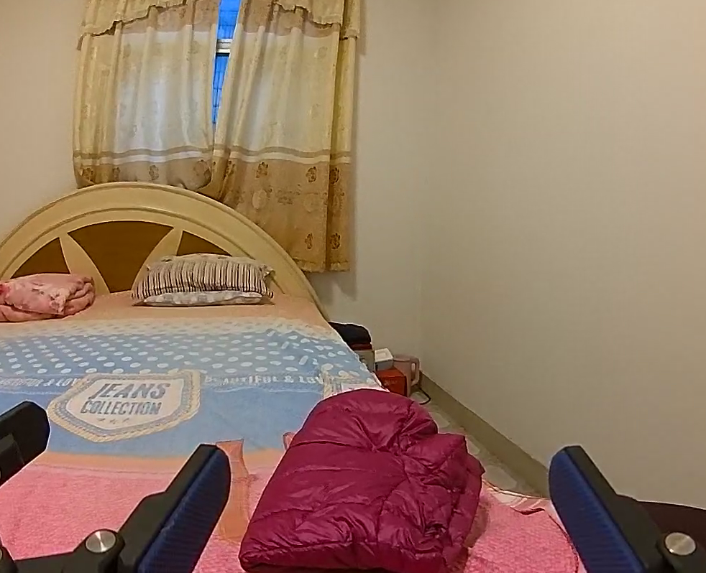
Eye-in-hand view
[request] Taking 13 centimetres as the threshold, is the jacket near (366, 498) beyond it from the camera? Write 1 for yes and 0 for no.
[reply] 1
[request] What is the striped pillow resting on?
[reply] The striped pillow is on the bed, near the headboard.
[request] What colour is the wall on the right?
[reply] Cream or beige
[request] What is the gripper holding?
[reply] The gripper doesn't appear to be holding anything.
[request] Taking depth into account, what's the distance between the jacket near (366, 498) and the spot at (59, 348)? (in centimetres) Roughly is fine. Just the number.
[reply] 113
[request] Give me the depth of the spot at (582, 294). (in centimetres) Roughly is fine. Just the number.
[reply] 127
